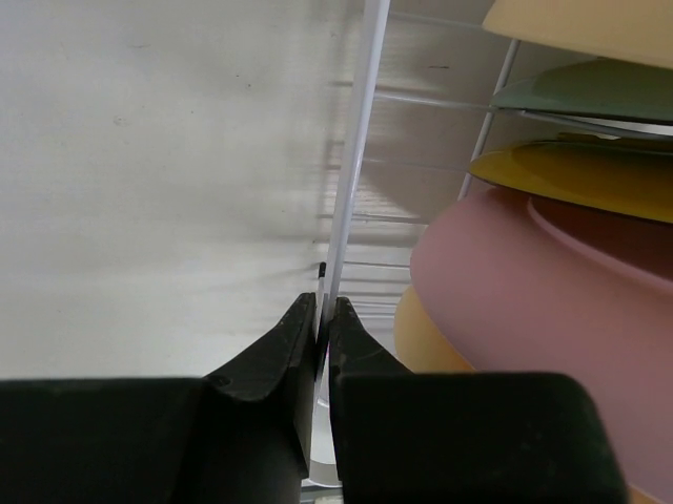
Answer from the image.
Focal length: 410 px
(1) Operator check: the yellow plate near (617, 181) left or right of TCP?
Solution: right
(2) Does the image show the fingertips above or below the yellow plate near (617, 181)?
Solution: below
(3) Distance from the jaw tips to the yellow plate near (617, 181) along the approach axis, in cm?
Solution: 0.7
